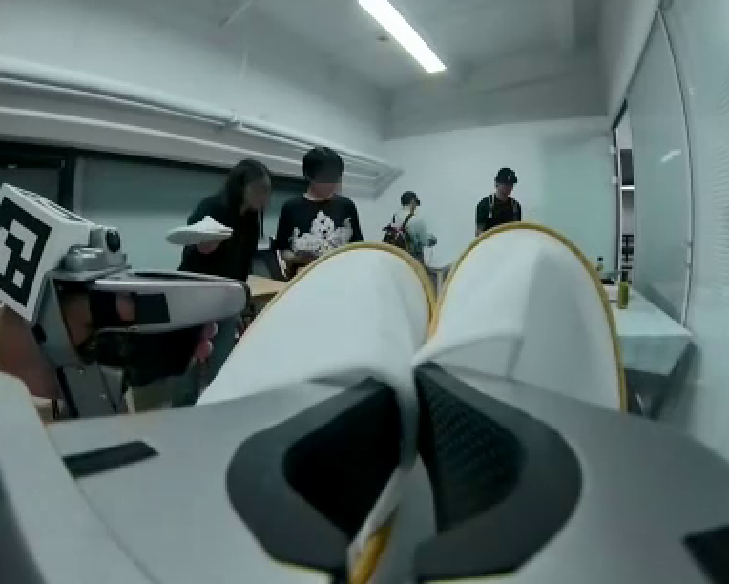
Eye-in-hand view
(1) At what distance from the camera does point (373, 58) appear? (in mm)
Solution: 2735 millimeters
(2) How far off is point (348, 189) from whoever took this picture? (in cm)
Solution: 366.9 centimeters
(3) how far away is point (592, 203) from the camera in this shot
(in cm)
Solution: 232.8 centimeters
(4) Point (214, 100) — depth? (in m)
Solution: 2.106 meters
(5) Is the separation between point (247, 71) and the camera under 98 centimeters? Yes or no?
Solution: No
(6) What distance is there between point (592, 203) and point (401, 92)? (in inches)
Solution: 118.8 inches
